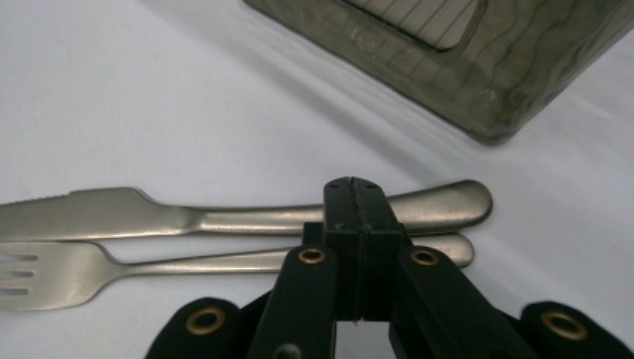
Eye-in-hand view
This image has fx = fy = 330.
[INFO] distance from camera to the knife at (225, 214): 12 centimeters
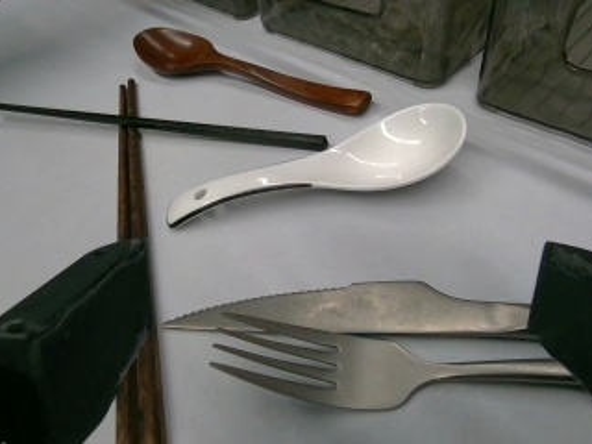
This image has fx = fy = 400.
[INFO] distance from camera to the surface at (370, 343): 13 centimeters
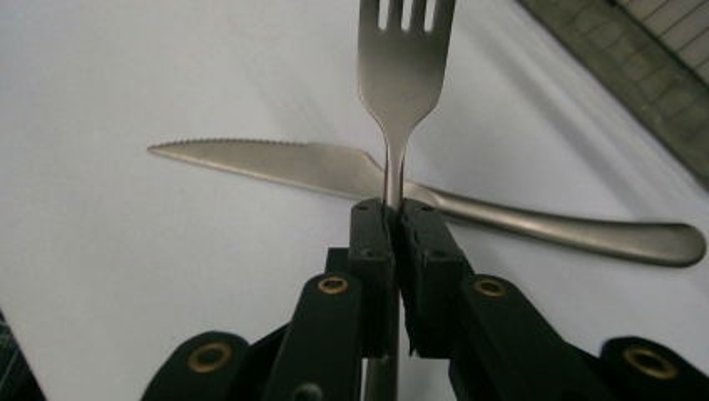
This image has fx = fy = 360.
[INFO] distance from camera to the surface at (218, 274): 15 centimeters
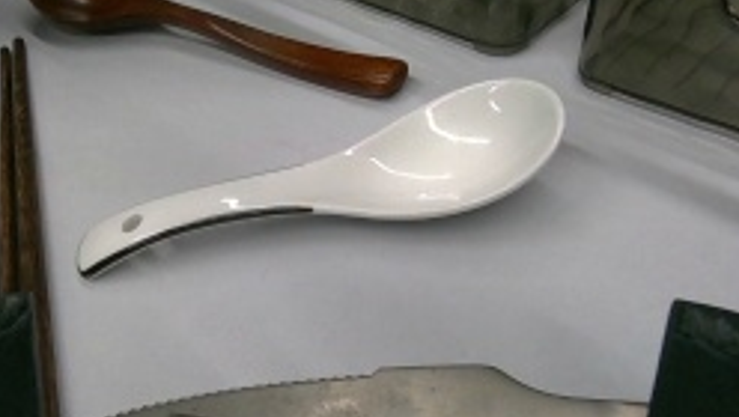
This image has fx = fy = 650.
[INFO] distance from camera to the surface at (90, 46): 26 centimeters
